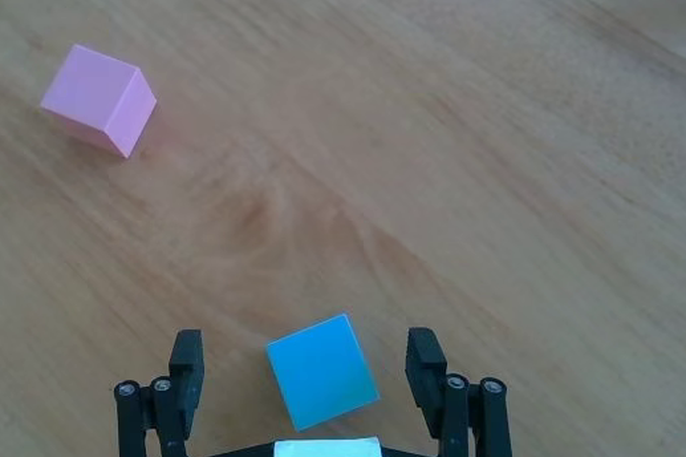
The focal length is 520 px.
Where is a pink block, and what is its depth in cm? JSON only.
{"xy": [100, 100], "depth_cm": 20.4}
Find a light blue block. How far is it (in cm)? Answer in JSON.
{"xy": [321, 371], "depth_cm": 17.5}
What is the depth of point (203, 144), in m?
0.231
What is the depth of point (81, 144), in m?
0.232
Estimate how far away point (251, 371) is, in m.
0.205
